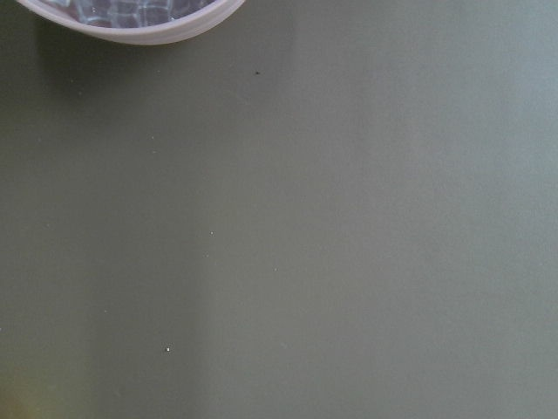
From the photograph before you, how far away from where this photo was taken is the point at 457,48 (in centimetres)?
32.2

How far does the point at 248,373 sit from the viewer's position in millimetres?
332

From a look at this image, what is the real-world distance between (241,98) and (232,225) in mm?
102

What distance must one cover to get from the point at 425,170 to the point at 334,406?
208 mm

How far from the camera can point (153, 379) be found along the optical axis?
1.088 ft

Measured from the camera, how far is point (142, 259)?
327 millimetres

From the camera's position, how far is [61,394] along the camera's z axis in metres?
0.331

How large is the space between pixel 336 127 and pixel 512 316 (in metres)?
0.213

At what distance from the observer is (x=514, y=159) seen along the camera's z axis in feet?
1.073

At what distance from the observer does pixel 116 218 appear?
0.325m

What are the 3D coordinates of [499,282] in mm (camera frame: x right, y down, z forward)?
(180, 61, 332)

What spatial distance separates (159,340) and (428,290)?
224 mm

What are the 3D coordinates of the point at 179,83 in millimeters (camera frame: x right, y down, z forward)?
(-80, -99, 320)

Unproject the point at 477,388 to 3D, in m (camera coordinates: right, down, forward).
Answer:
(0.164, 0.150, 0.335)

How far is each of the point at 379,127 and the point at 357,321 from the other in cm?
16.0

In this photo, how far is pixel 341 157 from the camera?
32.5 cm

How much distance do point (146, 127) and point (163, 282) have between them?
126 millimetres

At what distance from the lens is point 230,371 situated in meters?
0.332
